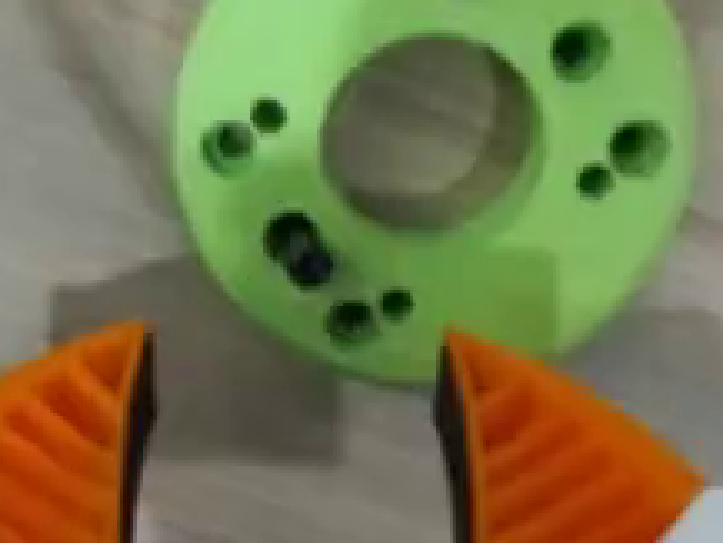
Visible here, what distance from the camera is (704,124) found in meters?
0.23

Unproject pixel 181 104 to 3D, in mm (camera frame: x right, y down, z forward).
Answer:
(-31, -28, 206)

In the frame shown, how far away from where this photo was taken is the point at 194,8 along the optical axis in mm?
219

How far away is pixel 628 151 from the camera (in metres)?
0.21

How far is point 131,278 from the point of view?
23.3cm

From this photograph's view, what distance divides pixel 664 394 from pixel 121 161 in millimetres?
114

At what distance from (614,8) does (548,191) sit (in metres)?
0.03

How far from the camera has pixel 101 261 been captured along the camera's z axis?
0.23 m

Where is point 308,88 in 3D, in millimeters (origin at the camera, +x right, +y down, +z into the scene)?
(-9, -31, 204)

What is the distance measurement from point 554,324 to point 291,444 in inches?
2.37

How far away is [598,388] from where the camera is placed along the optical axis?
24.0 centimetres

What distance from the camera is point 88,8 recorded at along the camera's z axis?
0.719ft

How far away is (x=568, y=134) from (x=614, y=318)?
0.05 m

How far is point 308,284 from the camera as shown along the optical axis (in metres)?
0.21

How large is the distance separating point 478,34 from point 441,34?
0.02 m

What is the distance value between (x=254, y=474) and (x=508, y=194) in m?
0.08

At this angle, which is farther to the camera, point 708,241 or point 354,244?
point 708,241

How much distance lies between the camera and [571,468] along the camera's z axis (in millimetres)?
175

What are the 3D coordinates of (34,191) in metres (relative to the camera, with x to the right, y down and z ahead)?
(-0.062, -0.015, 0.228)
